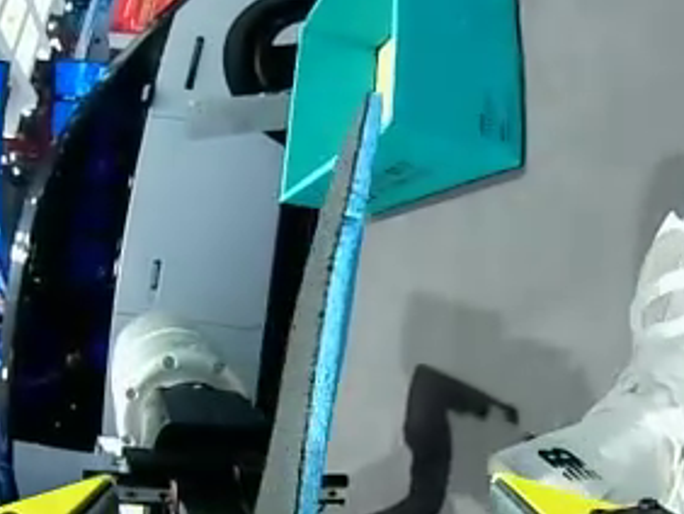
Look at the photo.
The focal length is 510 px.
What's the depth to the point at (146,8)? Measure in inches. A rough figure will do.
Its depth is about 230 inches.
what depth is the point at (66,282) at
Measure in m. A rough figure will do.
About 2.42 metres.
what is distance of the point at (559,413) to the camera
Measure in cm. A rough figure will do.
Estimated at 36 centimetres.
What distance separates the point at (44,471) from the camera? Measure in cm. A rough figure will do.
Maybe 220 centimetres.
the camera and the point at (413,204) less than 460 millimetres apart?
Nope
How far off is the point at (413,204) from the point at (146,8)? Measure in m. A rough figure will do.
Close to 6.63 metres.
